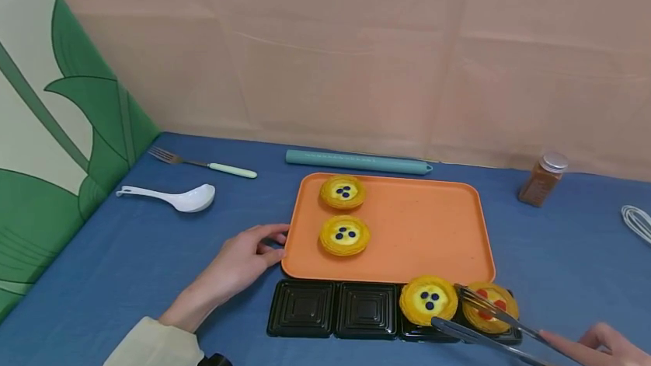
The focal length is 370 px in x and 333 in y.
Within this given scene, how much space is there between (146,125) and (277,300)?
43.9 centimetres

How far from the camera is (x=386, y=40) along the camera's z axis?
0.52 meters

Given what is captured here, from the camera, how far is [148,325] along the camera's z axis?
0.39 metres

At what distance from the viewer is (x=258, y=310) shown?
0.49m

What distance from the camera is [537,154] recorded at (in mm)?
635

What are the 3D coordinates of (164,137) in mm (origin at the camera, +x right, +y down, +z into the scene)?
(-295, -95, 752)

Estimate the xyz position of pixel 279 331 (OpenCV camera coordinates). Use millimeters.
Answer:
(-55, 204, 469)

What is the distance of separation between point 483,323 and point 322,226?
0.879ft

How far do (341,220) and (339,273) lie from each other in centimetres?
8.6

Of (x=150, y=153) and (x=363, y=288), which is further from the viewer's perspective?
(x=150, y=153)

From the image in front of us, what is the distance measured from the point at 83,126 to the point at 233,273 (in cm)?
35.0

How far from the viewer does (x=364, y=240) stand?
53.4cm

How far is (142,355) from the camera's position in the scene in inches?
14.80

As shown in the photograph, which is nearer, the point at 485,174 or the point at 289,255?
the point at 289,255

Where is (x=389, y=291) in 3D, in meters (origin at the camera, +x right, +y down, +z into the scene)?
(0.087, 0.165, 0.495)

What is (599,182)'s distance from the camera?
0.66 m

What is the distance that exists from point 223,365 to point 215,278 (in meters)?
0.10

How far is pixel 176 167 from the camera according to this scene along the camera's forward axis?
0.69 metres

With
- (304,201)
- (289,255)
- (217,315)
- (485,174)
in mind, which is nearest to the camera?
(217,315)

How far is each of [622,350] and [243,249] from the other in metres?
0.41

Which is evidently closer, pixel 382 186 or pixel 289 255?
pixel 289 255

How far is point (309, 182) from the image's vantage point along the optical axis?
2.059 ft

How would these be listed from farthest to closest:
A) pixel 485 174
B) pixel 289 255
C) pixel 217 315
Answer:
pixel 485 174
pixel 289 255
pixel 217 315
